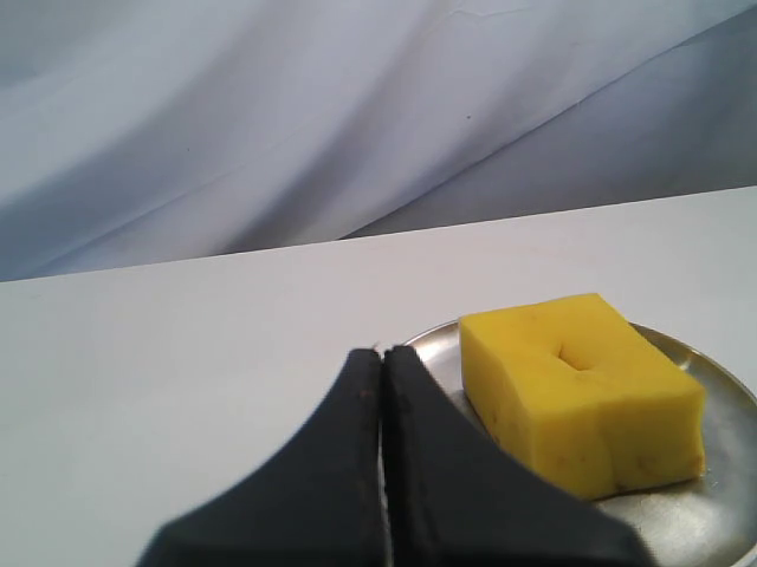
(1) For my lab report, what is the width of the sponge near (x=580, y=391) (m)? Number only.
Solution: 0.096
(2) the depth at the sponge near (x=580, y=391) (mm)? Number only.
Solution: 233
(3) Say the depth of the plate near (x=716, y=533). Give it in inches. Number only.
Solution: 8.8
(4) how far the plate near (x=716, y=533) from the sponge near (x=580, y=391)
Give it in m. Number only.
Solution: 0.071
